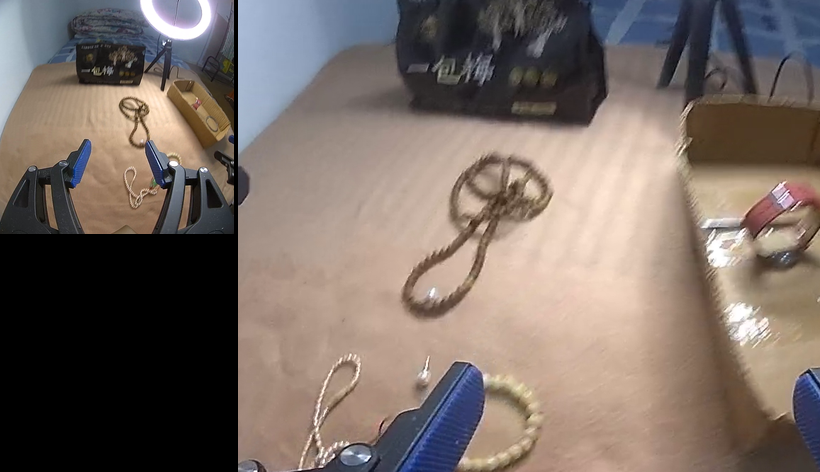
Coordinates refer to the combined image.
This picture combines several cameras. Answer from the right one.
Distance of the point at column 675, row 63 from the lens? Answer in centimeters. Approximately 44.1 cm.
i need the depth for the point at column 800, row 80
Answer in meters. That's 0.452 m.
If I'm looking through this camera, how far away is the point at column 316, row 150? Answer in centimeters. 48.9 cm.
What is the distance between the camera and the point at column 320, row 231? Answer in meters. The depth is 0.381 m.
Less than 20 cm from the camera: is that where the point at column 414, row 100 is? No.
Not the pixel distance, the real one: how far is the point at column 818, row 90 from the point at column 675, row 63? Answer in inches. Somewhere around 7.7 in.
